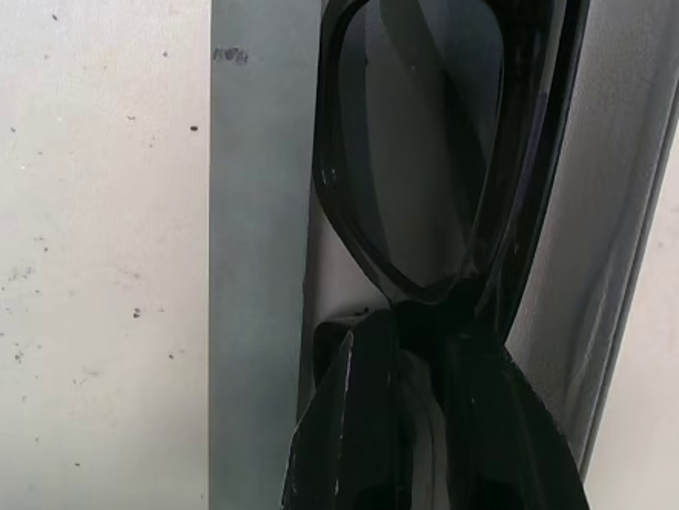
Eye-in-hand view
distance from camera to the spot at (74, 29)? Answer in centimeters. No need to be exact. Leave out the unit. 13
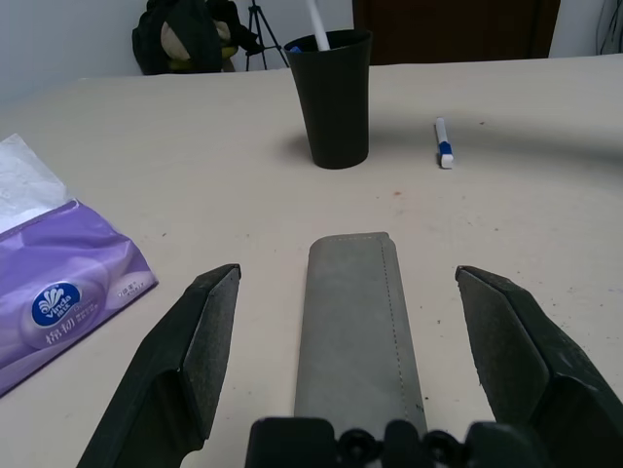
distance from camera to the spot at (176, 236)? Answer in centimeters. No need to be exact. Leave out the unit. 34
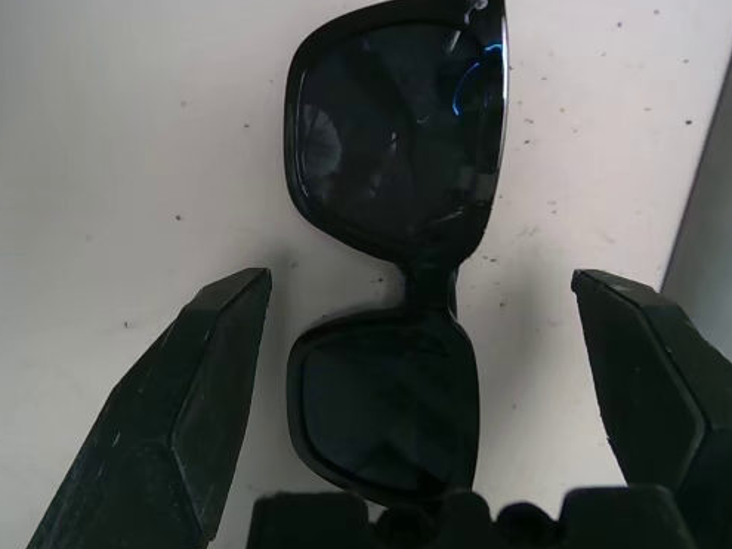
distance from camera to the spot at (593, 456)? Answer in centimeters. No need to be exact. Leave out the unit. 20
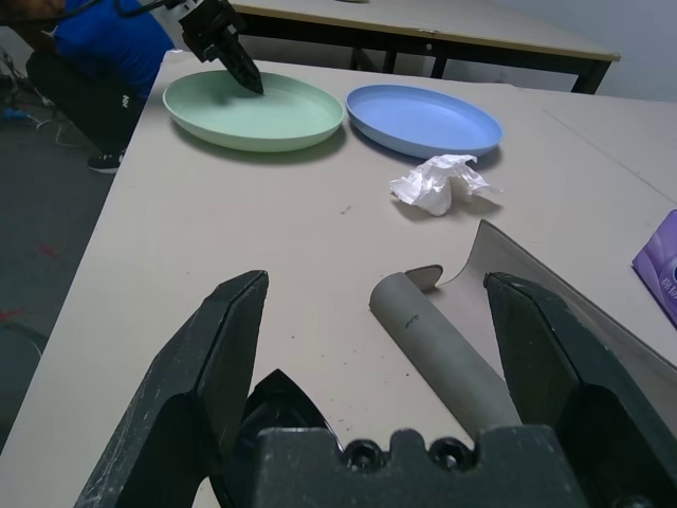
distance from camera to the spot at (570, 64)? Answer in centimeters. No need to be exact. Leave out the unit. 124
